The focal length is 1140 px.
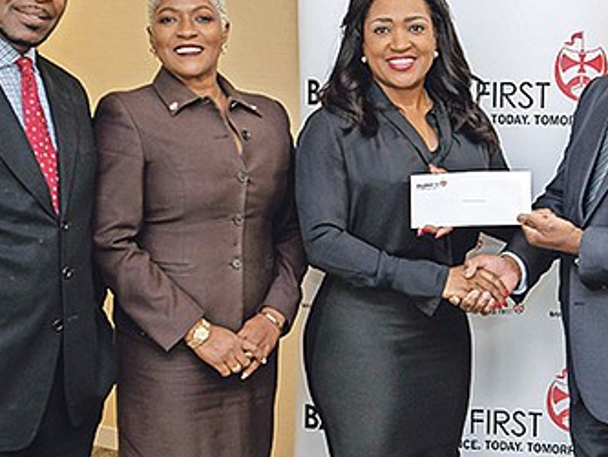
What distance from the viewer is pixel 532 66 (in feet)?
9.99

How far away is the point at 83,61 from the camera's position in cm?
518

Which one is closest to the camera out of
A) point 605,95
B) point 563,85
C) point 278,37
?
point 605,95

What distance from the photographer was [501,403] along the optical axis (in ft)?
10.4

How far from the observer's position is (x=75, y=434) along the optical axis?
8.34ft

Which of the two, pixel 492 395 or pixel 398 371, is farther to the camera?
pixel 492 395

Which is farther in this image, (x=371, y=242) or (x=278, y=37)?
(x=278, y=37)

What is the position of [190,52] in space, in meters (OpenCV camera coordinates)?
(-0.25, -0.40, 2.61)

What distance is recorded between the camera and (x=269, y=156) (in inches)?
105

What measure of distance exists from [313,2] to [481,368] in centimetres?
112

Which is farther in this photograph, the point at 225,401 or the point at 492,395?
the point at 492,395

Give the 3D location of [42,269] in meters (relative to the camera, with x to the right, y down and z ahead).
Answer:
(-0.52, 0.08, 2.35)

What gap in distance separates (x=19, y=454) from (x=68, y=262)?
412 millimetres

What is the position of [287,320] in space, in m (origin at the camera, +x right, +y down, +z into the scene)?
(-0.04, 0.22, 2.72)

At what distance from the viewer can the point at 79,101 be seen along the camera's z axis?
2522 mm

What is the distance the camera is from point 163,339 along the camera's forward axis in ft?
8.34

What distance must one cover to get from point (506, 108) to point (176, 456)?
50.0 inches

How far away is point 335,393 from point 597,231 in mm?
709

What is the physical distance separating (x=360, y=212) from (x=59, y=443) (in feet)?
2.70

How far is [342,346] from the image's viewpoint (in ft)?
8.53

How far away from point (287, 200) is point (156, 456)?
2.20ft

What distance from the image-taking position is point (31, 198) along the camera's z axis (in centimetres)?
232

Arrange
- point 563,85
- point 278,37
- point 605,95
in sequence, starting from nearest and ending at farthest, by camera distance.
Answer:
point 605,95, point 563,85, point 278,37
